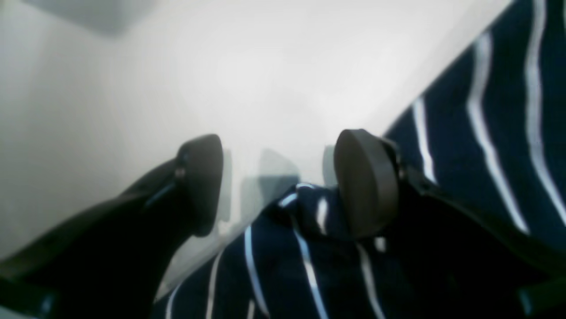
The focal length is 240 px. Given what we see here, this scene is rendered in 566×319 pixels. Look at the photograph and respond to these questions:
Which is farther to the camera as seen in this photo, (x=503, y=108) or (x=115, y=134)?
(x=115, y=134)

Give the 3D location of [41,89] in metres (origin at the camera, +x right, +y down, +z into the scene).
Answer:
(-0.175, -0.051, 0.167)

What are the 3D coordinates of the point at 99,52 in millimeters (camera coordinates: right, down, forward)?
(-122, -71, 154)

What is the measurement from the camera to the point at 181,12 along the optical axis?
139 mm

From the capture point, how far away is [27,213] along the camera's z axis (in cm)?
18.2

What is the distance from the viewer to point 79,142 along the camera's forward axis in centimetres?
16.4

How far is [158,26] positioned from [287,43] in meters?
0.080

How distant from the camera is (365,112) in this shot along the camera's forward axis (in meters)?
0.126

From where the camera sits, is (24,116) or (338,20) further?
(24,116)

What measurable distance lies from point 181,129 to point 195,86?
27 mm

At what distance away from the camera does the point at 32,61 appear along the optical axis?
0.167m

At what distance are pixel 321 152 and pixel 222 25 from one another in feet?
0.296

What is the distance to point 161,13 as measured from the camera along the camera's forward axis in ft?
0.464

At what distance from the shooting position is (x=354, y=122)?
0.127 metres

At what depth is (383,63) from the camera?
0.400ft

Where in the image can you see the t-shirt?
(305, 212)

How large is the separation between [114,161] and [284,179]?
0.116 meters

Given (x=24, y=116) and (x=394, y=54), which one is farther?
(x=24, y=116)
